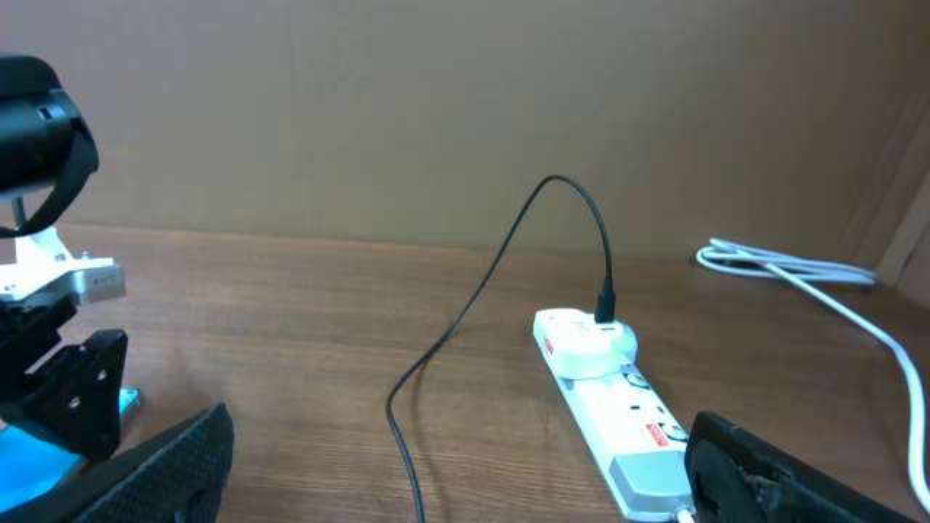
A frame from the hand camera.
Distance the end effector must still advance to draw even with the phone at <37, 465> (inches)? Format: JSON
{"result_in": 5}
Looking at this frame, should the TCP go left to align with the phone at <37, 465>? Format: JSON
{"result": true}
